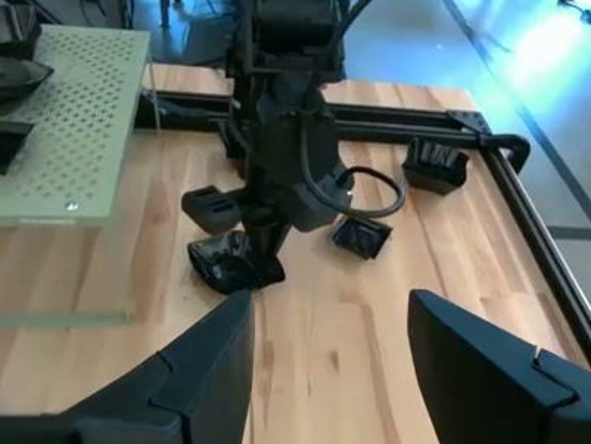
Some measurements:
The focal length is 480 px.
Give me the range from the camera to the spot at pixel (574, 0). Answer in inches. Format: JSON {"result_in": 154.3}
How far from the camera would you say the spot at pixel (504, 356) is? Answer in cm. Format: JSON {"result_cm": 7.2}
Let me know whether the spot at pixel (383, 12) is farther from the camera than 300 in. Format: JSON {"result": false}
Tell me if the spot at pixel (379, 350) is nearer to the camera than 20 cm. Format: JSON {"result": false}
